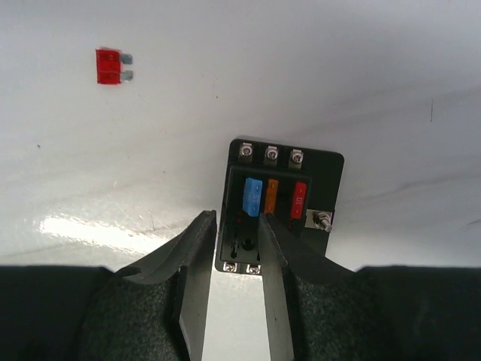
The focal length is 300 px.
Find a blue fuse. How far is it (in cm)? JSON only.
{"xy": [252, 188], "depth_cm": 16.9}
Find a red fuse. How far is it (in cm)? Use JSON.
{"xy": [301, 187], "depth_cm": 17.2}
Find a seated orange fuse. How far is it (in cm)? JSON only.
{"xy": [271, 192], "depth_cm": 17.2}
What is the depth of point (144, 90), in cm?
17.1
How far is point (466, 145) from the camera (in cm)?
18.7
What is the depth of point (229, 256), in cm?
18.3
